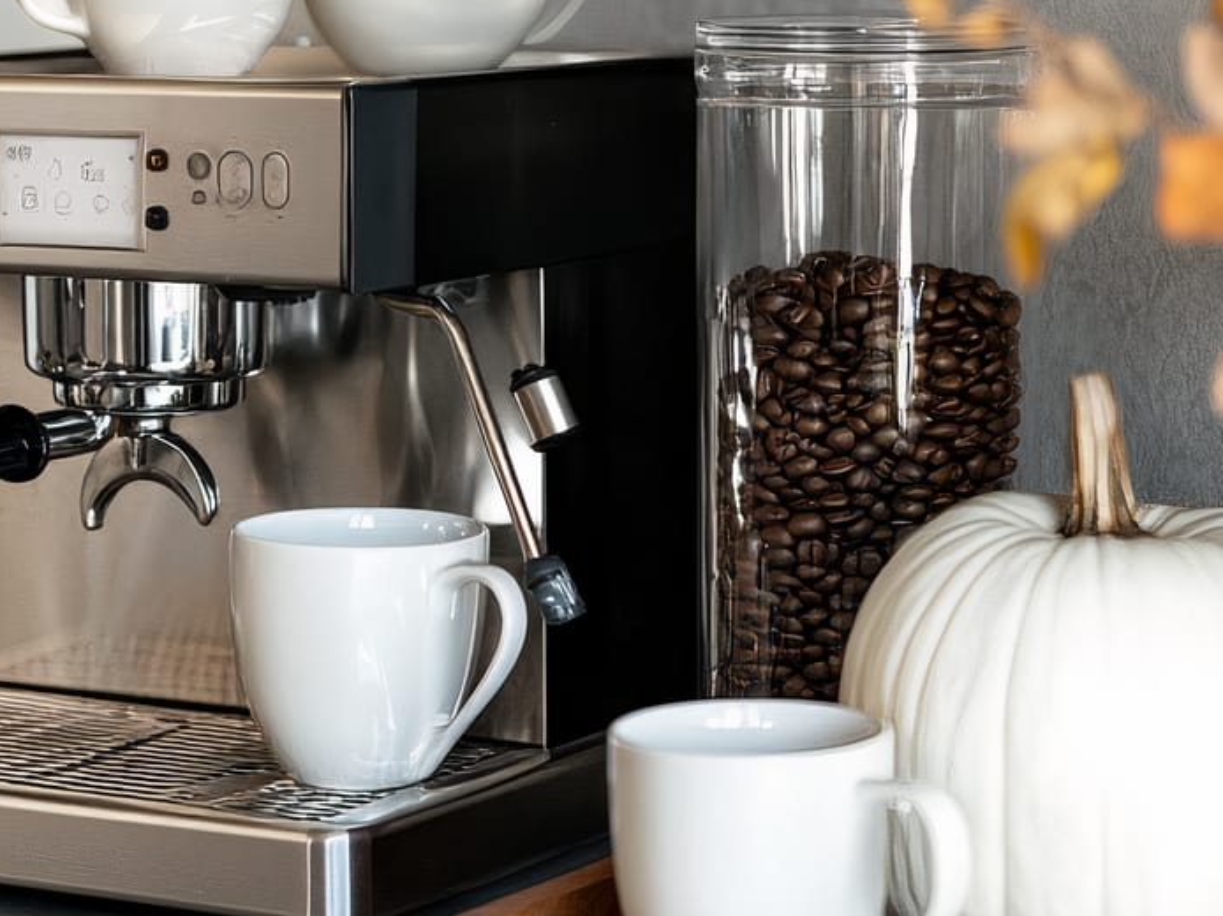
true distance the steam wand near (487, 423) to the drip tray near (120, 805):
0.2 metres.
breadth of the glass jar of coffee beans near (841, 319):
0.1 metres.
